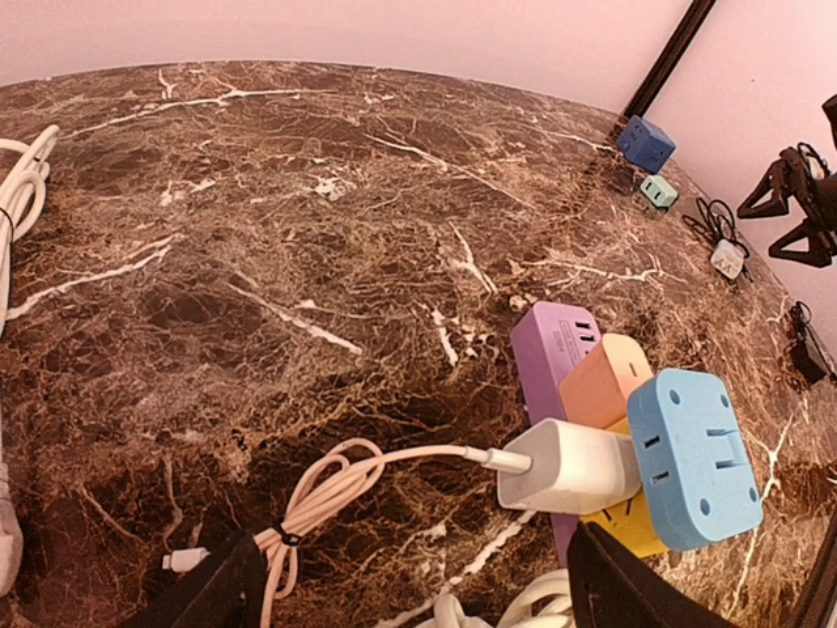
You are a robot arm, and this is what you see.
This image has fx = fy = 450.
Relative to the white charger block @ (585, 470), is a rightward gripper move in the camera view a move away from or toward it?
Toward.
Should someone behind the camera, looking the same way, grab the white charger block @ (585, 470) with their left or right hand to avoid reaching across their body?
Right.
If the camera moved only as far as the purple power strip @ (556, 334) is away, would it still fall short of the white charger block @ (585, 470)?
No.
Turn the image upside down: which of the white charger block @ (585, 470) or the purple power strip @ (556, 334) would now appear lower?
The purple power strip.
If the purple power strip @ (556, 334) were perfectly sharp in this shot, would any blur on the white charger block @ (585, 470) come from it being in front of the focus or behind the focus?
In front of the focus.
